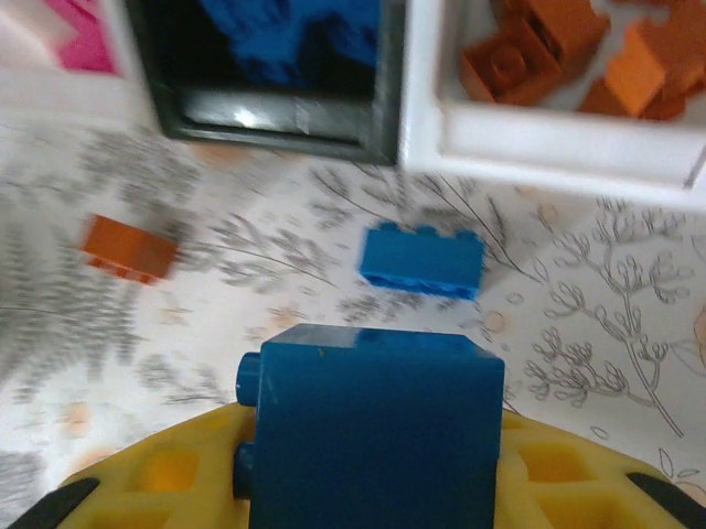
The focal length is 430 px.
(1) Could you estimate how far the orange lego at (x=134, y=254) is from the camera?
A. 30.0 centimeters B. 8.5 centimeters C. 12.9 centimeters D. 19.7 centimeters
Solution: D. 19.7 centimeters
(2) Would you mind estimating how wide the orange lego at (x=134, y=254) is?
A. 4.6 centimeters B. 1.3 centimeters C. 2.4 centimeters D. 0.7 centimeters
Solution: C. 2.4 centimeters
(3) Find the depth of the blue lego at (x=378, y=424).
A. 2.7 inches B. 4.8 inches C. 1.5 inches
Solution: A. 2.7 inches
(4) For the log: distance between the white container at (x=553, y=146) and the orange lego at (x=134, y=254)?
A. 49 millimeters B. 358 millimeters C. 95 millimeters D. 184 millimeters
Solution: D. 184 millimeters
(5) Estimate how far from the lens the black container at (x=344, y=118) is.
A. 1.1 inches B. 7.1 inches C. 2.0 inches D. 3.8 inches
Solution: B. 7.1 inches
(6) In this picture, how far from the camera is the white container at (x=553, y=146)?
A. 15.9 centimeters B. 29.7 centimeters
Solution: A. 15.9 centimeters
